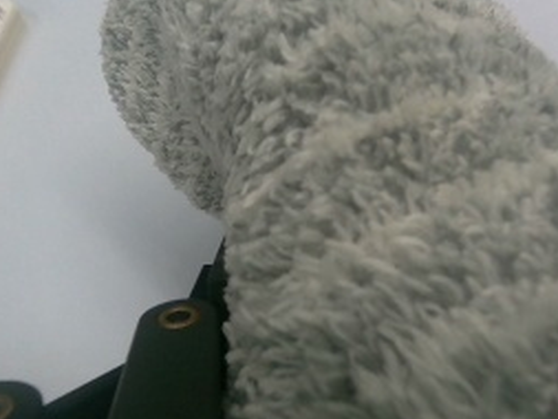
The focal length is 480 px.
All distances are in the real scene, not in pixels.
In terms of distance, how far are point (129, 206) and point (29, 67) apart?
10.0 centimetres

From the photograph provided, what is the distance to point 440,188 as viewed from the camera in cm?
6.2

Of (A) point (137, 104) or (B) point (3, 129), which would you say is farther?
(B) point (3, 129)

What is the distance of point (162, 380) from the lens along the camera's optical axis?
67mm

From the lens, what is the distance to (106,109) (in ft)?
0.75

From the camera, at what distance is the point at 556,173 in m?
0.06

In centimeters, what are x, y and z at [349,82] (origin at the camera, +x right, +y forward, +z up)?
(1.1, 7.0, 1.9)

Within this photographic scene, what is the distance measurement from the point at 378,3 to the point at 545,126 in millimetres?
32

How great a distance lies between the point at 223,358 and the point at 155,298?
117mm

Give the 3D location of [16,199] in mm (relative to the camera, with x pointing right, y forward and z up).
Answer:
(-110, 210, 4)

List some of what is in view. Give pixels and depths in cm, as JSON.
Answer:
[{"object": "cloth", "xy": [400, 221], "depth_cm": 6.1}]

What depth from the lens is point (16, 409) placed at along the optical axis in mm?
67

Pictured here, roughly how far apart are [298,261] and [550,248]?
0.106 feet

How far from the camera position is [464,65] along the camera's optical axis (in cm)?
6.9

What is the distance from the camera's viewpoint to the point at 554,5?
23.6 centimetres

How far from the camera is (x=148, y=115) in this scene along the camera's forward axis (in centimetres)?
11.5

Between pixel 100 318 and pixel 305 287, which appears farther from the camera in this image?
pixel 100 318
